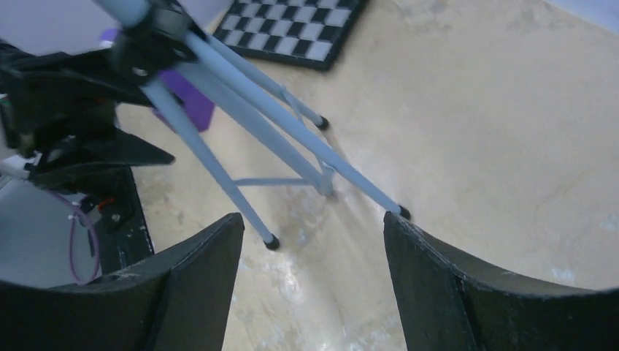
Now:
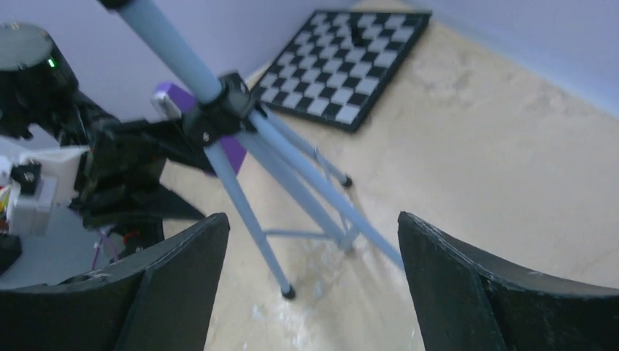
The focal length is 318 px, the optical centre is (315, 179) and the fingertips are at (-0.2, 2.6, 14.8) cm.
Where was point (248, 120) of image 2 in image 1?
[185, 44]
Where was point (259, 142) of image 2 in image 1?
[209, 77]
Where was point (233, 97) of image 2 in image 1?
[164, 17]
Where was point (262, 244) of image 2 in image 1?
[234, 194]
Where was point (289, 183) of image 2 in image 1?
[252, 122]
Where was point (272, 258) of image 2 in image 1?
[249, 209]
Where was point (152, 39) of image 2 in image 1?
out of view
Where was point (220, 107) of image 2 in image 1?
[149, 31]
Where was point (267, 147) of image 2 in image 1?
[219, 81]
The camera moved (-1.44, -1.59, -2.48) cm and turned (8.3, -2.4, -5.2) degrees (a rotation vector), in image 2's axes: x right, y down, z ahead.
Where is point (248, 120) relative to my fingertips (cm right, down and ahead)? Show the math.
Same point in image 1: (185, 44)
Lens distortion: small
Without the rotation = (185, 44) rotated by (-8.3, 2.4, 5.2) degrees = (216, 87)
Parallax in y = 87 − 120 = -33 px
Pixels from centre = 87 − 179 = -92 px
Depth = (focal length × move down − pixels from centre × move ahead) ÷ parallax = (318 × (-1.59) − (-92) × (-2.48)) ÷ (-33) = (-505.62 − 228.16) ÷ (-33) = -733.78 ÷ (-33) = 22.2 cm
Right of the camera = (x − centre x) × depth ÷ focal length = (248 − 315) × 22.2 ÷ 318 = -4.7 cm
Down from the camera = (y − centre y) × depth ÷ focal length = (120 − 179) × 22.2 ÷ 318 = -4.1 cm
Offset = (right, down, depth) − fingertips = (-4.7, -4.1, 22.2) − (-0.2, 2.6, 14.8) = (-4.5, -6.7, 7.4) cm
Between the fingers? no
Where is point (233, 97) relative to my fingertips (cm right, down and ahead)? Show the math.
Same point in image 1: (164, 17)
Lens distortion: small
Without the rotation = (164, 17) rotated by (-8.3, 2.4, 5.2) degrees = (201, 62)
Parallax in y = 62 − 97 = -35 px
Pixels from centre = 62 − 179 = -117 px
Depth = (focal length × move down − pixels from centre × move ahead) ÷ parallax = (318 × (-1.59) − (-117) × (-2.48)) ÷ (-35) = (-505.62 − 290.16) ÷ (-35) = -795.78 ÷ (-35) = 22.7 cm
Right of the camera = (x − centre x) × depth ÷ focal length = (233 − 315) × 22.7 ÷ 318 = -5.9 cm
Down from the camera = (y − centre y) × depth ÷ focal length = (97 − 179) × 22.7 ÷ 318 = -5.9 cm
Offset = (right, down, depth) − fingertips = (-5.9, -5.9, 22.7) − (-0.2, 2.6, 14.8) = (-5.7, -8.5, 7.9) cm
Between the fingers? no
